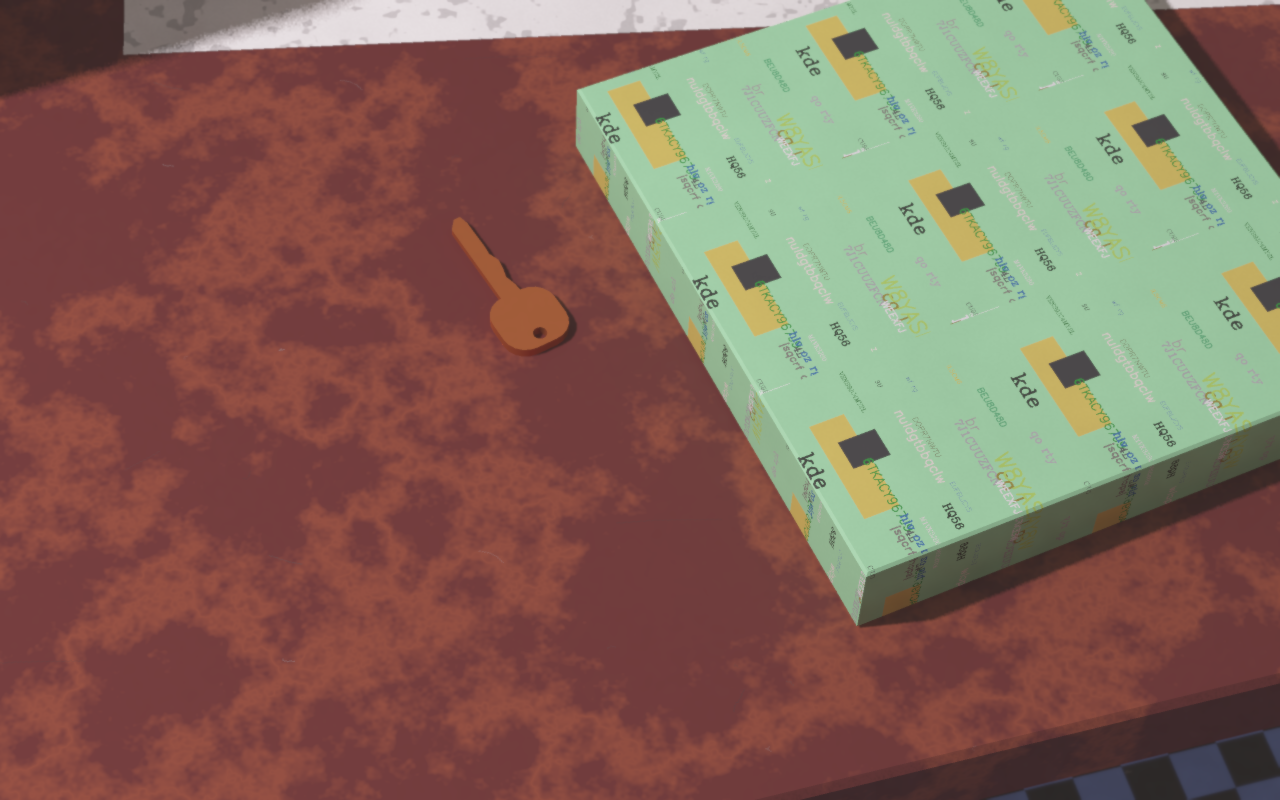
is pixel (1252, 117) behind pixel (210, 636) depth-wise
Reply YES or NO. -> YES
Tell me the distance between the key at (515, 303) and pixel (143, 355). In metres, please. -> 0.104 m
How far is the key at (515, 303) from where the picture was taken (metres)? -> 0.792 m
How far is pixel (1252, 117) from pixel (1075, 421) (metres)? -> 0.150 m
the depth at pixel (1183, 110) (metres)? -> 0.810 m
